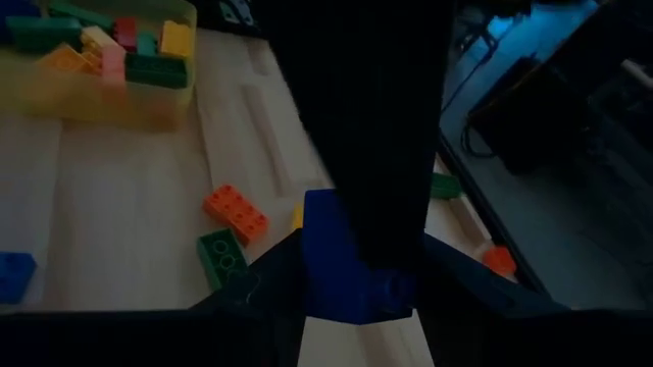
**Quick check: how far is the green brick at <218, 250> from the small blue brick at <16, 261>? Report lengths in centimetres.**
14.3 centimeters

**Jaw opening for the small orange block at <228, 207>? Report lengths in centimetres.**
3.2 centimeters

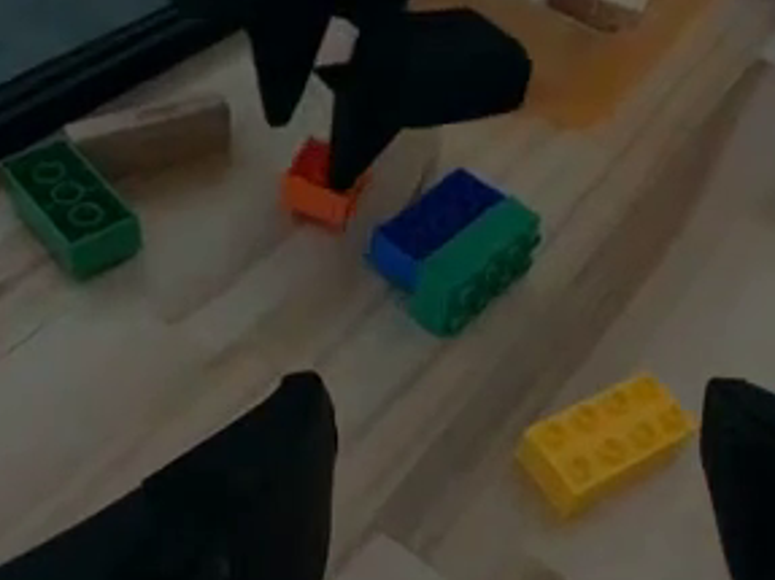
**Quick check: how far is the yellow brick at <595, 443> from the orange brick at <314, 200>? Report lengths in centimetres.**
16.9 centimeters

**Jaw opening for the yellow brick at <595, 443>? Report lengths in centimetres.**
3.4 centimeters

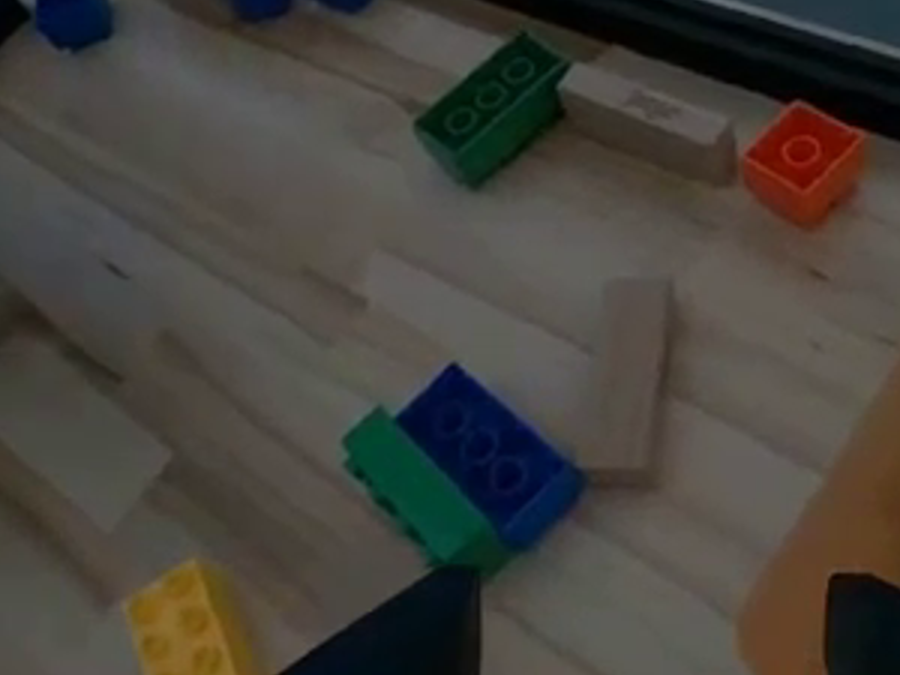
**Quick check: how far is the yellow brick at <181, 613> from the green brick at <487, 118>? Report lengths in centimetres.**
22.8 centimeters

